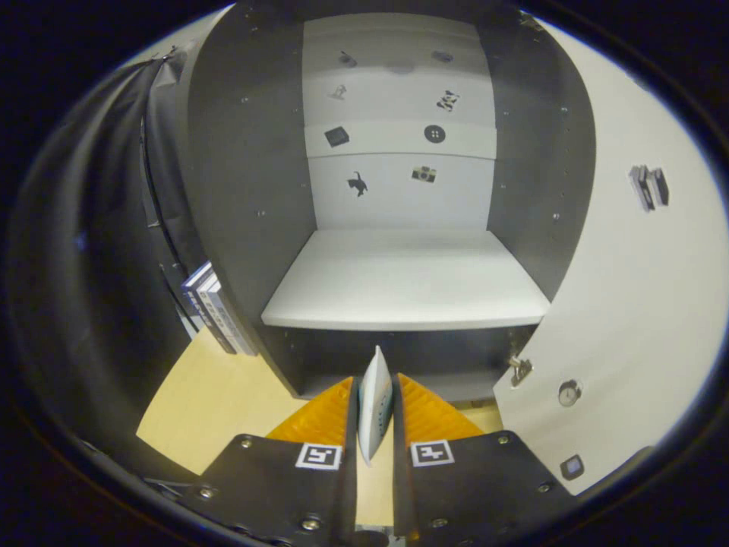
The distance between the lens and the spot at pixel (263, 137) is 9.9 inches.
In this photo, of the spot at pixel (388, 109) and the spot at pixel (235, 296), the more distant one is the spot at pixel (388, 109).
The camera sees the spot at pixel (401, 181) at a depth of 16.9 inches.
The scene depth at the spot at pixel (364, 225) is 19.0 inches.
The spot at pixel (225, 199) is at a depth of 7.9 inches.
